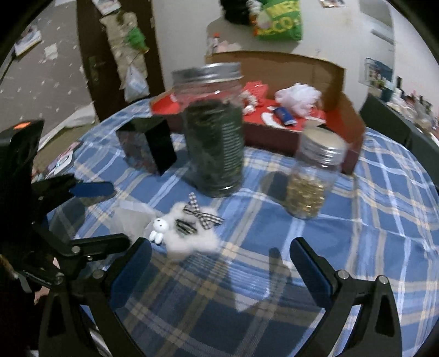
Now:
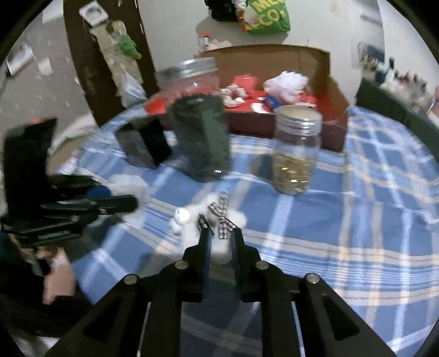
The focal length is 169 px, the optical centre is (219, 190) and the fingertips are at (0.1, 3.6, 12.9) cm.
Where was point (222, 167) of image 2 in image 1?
[234, 183]
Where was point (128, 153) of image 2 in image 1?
[129, 154]
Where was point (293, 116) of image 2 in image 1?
[317, 141]
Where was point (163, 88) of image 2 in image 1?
[178, 91]
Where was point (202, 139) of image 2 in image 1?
[216, 152]
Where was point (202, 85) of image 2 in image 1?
[223, 94]
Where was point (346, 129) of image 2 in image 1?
[359, 153]
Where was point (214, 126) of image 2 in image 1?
[231, 140]
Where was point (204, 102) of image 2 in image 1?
[223, 113]
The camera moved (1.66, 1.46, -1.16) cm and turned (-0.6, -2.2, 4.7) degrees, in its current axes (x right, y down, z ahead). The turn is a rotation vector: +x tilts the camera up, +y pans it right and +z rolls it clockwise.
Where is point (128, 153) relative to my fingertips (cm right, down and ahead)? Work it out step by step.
Match in image 1: (129, 154)
Lens distortion: too large to triangulate
Depth: about 22.6 cm
Right of the camera: about -14.0 cm
Down from the camera: about -5.7 cm
Offset = (right, down, depth) - fingertips = (-14.0, -5.7, 22.6) - (0.1, 3.6, 12.9) = (-14.1, -9.3, 9.7) cm
Would the fingertips close on that exact spot? no
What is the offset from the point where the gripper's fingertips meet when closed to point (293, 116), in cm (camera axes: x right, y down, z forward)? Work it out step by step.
Match in image 1: (317, 141)
Lens distortion: too large to triangulate
Depth: about 11.1 cm
Right of the camera: about 5.7 cm
Down from the camera: about -5.7 cm
Offset = (right, down, depth) - fingertips = (5.7, -5.7, 11.1) - (0.1, 3.6, 12.9) = (5.6, -9.3, -1.8) cm
Would the fingertips close on that exact spot? no
